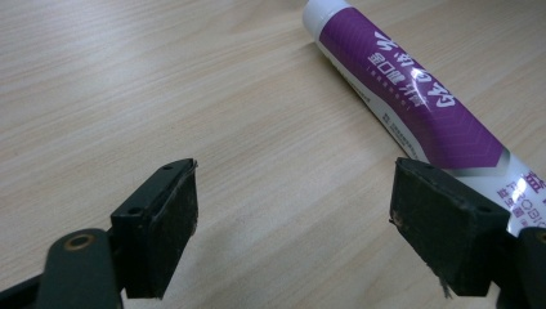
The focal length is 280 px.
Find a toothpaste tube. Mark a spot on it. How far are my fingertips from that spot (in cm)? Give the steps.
Where the fingertips would meet: pixel (298, 170), depth: about 11.2 cm
Toothpaste tube: pixel (441, 134), depth: about 12.1 cm
Forward = object depth - fingertip depth = 12.1 - 11.2 = 0.9 cm
Right of the fingertips: about 6.3 cm
Down from the fingertips: about -1.5 cm
Straight-line distance = sqrt(forward^2 + right^2 + down^2) = sqrt(0.9^2 + 6.3^2 + (-1.5)^2) = 6.5 cm
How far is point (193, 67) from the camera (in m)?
0.17
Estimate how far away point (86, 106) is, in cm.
15.1
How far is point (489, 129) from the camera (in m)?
0.16
